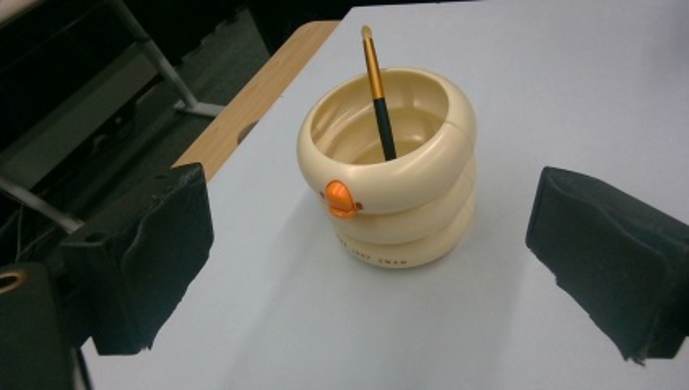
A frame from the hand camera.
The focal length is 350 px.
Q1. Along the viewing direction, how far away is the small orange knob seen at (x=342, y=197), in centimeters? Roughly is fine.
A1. Around 18 centimeters.

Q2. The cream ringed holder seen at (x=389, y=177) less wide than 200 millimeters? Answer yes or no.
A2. Yes.

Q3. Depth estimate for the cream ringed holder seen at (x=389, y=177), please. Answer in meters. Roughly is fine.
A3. Around 0.17 meters.

